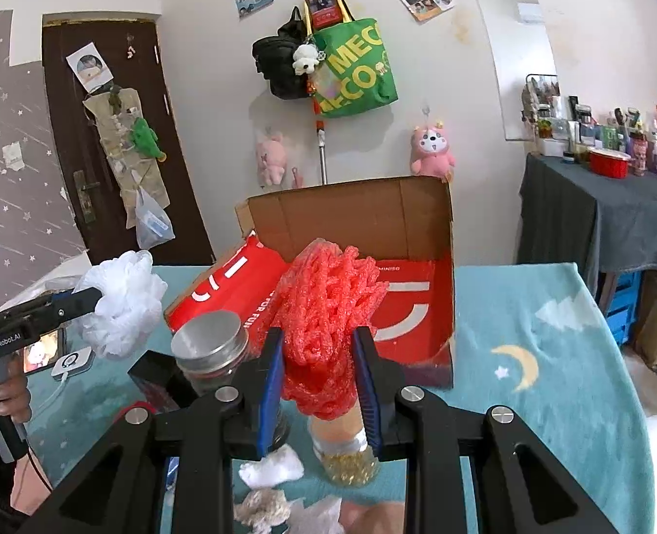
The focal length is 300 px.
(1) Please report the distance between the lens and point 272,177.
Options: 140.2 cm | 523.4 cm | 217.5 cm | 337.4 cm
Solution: 140.2 cm
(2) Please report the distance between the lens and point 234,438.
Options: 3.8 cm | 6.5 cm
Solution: 6.5 cm
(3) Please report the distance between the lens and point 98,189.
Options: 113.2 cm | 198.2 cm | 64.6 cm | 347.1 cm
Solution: 113.2 cm
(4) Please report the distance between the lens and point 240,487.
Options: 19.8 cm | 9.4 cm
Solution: 19.8 cm
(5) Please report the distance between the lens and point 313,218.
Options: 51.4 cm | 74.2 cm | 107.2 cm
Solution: 51.4 cm
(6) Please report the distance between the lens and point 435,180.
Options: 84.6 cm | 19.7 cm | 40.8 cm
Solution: 40.8 cm
